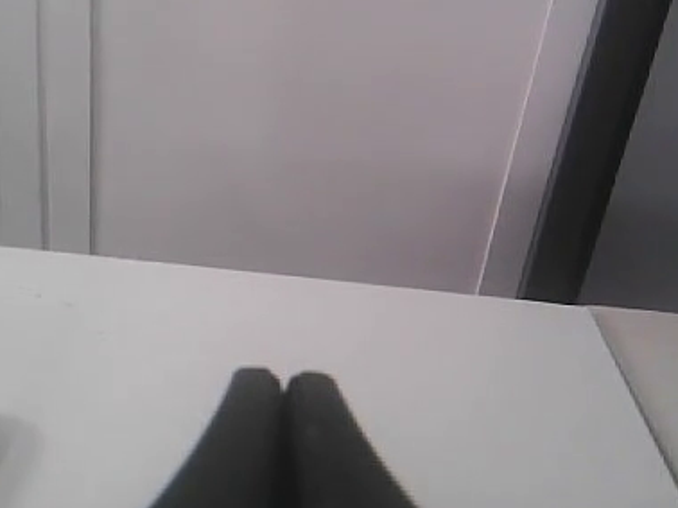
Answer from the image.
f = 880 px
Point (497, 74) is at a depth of 1134 millimeters.
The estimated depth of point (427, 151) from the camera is 1185 millimeters.
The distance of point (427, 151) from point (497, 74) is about 135 millimeters.
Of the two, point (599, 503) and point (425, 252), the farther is point (425, 252).
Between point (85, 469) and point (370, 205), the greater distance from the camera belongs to point (370, 205).
